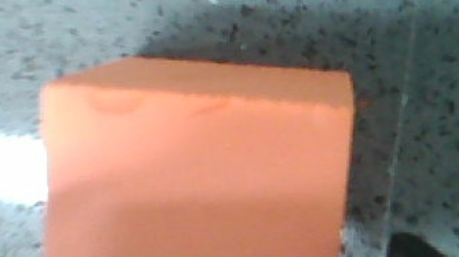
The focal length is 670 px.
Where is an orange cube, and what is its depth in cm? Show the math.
Location: (199, 173)
Endpoints: (47, 219), (339, 244)
Size in pixels = sqrt((339 - 47)**2 + (244 - 219)**2) = 293 px
Physical size ~ 5.7 cm
Distance = focal length * physical size / size in pixels = 670 * 5.7 / 293 = 13.0 cm
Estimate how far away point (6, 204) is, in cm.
20.3
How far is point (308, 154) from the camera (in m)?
0.122
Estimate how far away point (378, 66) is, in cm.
17.5
